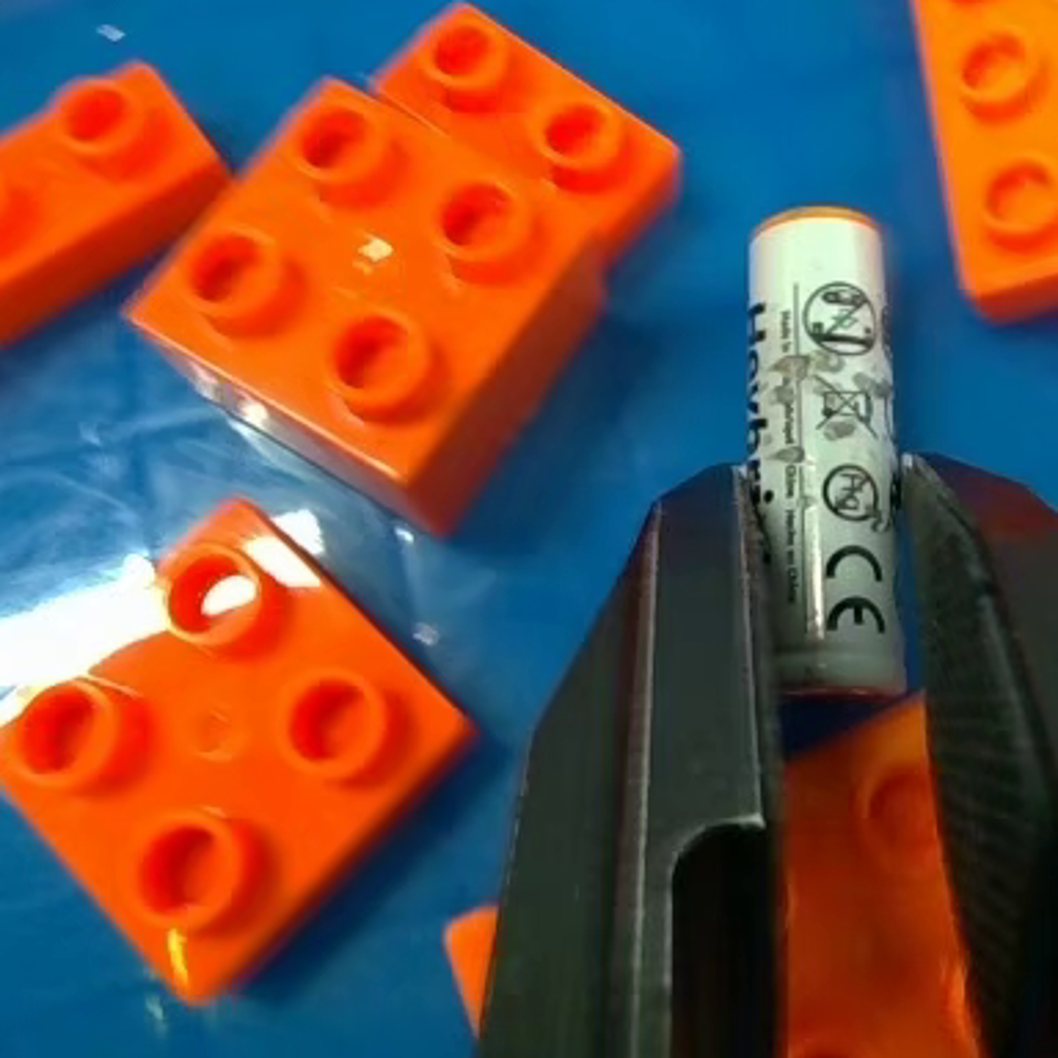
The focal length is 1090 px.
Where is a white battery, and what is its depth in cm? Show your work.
Position in the image: (822, 450)
Endpoints: (747, 454), (893, 448)
Apparent span = √((893 - 747)² + (454 - 448)²) = 146 px
True span ≈ 1.3 cm
Distance from the camera = focal length × true span / apparent span = 1090 × 1.3 / 146 = 9.7 cm
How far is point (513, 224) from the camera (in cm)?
10.7
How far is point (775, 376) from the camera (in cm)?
10.4
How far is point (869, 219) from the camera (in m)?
0.125
